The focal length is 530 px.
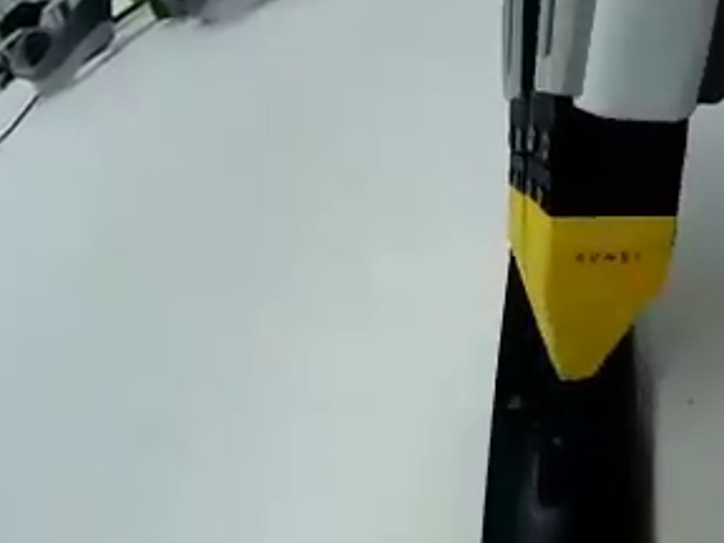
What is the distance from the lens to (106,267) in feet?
0.874

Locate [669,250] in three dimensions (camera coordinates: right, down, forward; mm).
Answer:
(55, -4, 84)

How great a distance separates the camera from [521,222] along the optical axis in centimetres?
11.4

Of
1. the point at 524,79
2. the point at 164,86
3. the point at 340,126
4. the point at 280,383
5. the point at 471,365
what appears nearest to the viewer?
the point at 524,79

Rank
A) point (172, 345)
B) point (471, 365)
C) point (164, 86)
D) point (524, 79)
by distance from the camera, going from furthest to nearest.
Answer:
point (164, 86) → point (172, 345) → point (471, 365) → point (524, 79)

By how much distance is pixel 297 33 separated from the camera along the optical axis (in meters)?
0.395

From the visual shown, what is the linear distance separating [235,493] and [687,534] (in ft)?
0.448

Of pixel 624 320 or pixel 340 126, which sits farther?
pixel 340 126

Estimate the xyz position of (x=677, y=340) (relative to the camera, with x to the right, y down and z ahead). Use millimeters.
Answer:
(95, 21, 140)

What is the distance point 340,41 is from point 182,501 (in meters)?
0.307

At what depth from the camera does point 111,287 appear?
25.4cm

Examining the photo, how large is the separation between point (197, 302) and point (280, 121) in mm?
126

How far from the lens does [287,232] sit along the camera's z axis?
232 millimetres

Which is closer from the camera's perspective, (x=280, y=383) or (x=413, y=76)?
(x=280, y=383)

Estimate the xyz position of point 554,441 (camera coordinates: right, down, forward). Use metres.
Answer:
(0.042, 0.039, 0.110)

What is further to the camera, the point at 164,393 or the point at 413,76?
the point at 413,76

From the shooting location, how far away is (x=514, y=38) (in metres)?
0.111

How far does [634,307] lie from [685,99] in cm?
4.4

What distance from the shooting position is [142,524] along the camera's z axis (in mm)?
165

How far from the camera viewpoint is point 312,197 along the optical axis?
24.2cm

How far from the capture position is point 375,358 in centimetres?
17.6

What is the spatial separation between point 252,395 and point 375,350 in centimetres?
4.8

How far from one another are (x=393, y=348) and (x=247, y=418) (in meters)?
0.057
